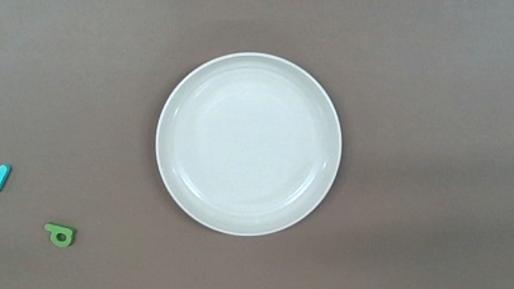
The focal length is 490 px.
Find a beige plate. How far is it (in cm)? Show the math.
Position in the image: (248, 143)
Endpoints: (155, 145), (342, 145)
Span in the image = 342 - 155 = 187 px
Physical span: about 19.9 cm
Distance = focal length * physical span / span in the image = 490 * 19.9 / 187 = 52.1 cm
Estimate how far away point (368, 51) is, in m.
0.53
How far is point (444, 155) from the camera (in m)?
0.55
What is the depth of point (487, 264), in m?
0.58
